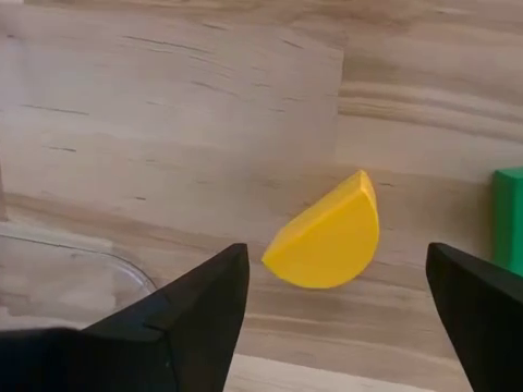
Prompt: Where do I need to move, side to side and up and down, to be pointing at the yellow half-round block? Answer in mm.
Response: left 6 millimetres; up 7 millimetres

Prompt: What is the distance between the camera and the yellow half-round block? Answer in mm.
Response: 106 millimetres

